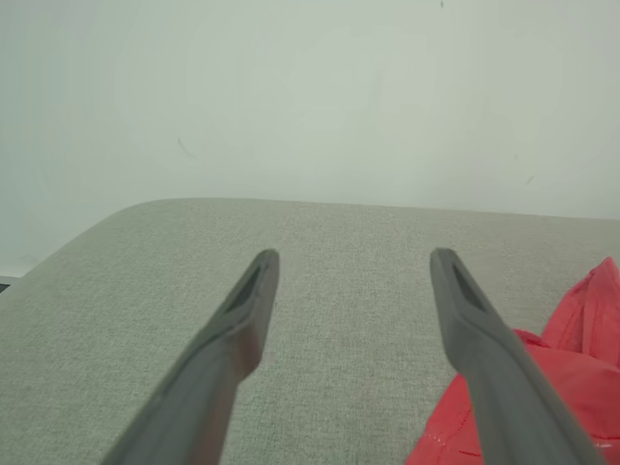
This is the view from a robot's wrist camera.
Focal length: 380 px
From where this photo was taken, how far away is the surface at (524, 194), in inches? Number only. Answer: 23.9
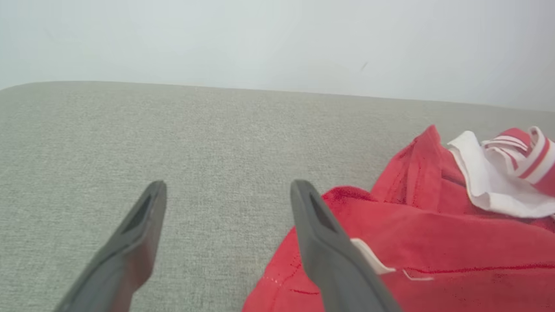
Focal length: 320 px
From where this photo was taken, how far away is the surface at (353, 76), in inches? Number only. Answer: 25.6
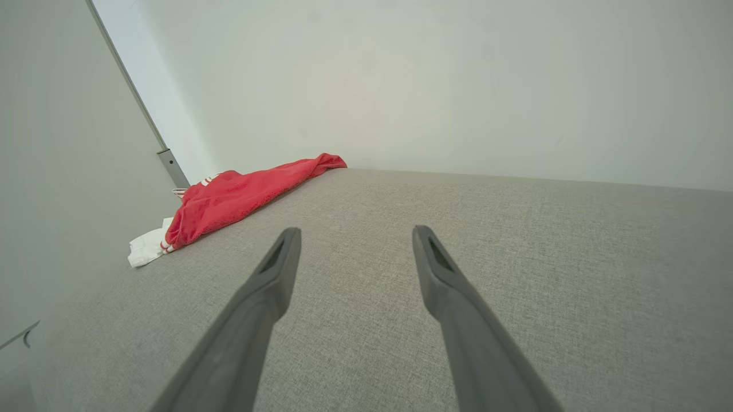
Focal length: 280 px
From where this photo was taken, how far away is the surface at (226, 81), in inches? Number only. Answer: 32.0
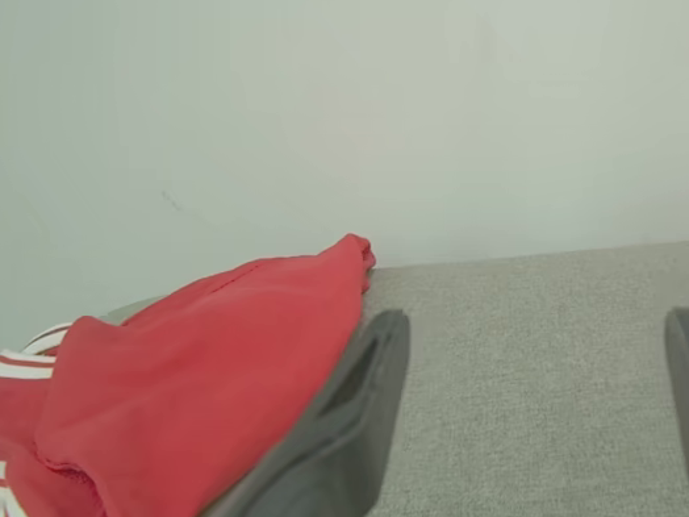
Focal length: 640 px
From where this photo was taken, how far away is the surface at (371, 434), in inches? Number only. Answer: 3.4
